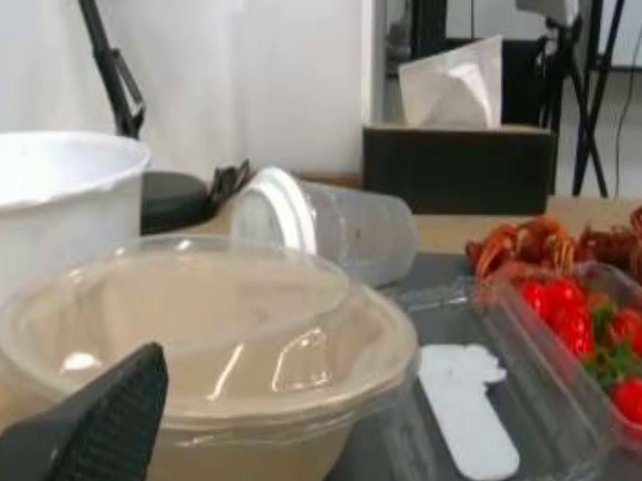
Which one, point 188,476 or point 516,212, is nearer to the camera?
point 188,476

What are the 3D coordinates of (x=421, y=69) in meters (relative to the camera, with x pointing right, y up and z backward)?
(0.117, 0.148, -0.697)

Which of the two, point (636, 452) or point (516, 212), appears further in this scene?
point (516, 212)

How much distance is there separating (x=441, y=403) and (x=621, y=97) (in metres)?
2.58

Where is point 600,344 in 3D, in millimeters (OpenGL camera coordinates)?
(180, -50, -372)

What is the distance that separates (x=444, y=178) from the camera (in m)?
0.70

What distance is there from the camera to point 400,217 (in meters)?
0.50

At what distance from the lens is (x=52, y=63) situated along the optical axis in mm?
853

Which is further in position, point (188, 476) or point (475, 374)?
point (475, 374)

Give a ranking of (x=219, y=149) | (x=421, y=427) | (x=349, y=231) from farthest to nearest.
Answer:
1. (x=219, y=149)
2. (x=349, y=231)
3. (x=421, y=427)

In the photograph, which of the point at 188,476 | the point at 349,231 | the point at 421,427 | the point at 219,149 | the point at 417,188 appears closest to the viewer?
the point at 188,476

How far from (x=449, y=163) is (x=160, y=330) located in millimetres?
451

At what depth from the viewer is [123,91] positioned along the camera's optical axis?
703mm

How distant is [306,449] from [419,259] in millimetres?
352

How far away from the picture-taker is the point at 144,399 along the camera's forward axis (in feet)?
0.34

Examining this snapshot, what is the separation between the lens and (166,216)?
0.67m

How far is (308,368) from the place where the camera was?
24.6 centimetres

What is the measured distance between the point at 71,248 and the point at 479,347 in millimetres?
277

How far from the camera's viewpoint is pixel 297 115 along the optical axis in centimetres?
78.9

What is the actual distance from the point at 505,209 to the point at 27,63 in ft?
2.16

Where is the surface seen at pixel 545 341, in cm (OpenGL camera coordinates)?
(13.7, -4.6, -35.6)

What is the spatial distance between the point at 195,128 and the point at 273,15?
0.17 metres

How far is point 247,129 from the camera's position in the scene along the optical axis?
31.73 inches
